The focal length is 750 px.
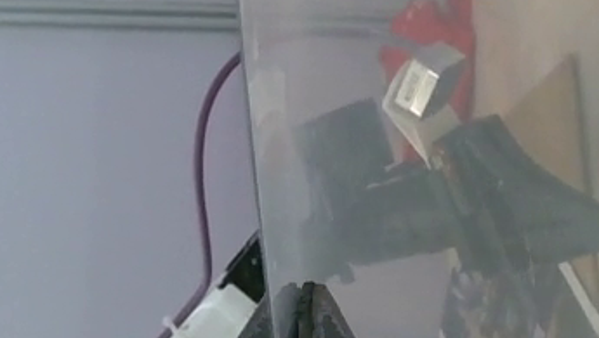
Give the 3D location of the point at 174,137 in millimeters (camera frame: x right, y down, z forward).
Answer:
(-164, -41, 1001)

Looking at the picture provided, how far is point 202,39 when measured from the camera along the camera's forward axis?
3.416ft

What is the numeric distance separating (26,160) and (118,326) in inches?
9.74

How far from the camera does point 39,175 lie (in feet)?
3.193

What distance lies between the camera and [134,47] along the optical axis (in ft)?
3.379

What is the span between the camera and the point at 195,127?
3.273ft

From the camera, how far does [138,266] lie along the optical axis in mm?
952

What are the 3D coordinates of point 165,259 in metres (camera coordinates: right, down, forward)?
(-0.169, 0.115, 0.958)

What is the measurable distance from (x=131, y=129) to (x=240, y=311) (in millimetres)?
525

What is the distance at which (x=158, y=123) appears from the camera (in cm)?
100.5

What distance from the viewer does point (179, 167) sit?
39.00 inches

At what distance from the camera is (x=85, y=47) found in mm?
1024

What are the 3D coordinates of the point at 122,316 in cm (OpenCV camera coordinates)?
(-21.9, 18.4, 93.4)

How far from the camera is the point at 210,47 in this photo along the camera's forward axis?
1039 millimetres
